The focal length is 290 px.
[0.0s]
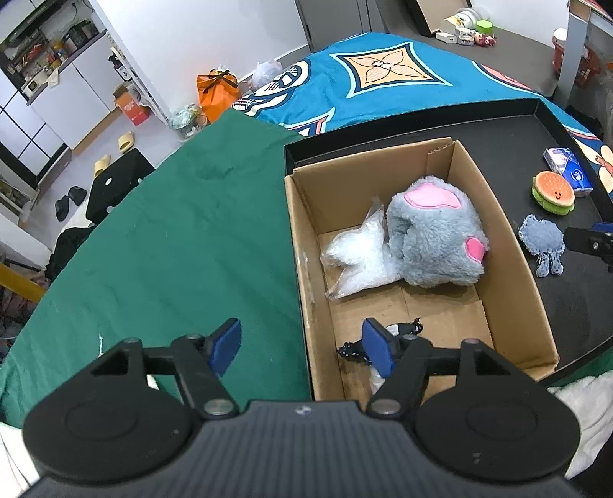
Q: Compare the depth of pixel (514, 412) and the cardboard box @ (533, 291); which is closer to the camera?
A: pixel (514, 412)
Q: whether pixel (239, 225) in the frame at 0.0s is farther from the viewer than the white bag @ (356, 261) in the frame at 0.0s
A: Yes
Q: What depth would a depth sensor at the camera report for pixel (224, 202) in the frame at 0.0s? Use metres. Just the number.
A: 0.390
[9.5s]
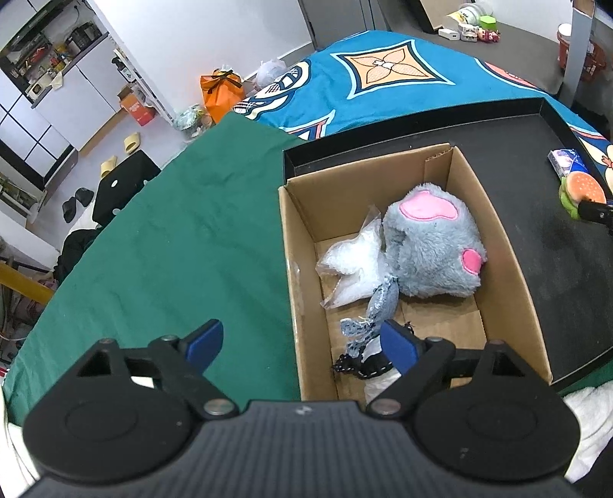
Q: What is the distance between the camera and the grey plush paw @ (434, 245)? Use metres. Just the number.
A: 0.186
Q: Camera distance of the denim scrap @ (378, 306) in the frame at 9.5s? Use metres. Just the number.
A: 0.199
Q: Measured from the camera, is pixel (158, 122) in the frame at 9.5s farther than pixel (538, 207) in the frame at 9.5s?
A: Yes
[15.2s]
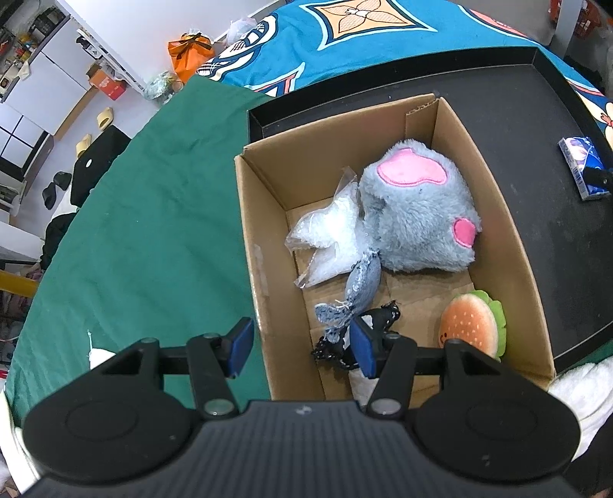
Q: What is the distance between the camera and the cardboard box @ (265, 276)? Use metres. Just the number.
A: 0.172
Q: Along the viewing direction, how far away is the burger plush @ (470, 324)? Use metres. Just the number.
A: 0.162
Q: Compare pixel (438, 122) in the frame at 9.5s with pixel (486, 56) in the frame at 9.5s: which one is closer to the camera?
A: pixel (438, 122) in the frame at 9.5s
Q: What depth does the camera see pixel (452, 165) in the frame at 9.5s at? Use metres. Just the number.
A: 0.214
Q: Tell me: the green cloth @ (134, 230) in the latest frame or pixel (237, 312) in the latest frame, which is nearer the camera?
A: pixel (237, 312) in the latest frame
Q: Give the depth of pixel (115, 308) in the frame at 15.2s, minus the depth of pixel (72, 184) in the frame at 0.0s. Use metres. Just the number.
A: -1.286
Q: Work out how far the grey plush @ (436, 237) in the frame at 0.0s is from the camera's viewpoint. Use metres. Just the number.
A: 0.191
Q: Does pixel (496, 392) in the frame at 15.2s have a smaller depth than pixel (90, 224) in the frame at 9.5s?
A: Yes
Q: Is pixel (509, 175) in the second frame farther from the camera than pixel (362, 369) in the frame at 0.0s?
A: Yes
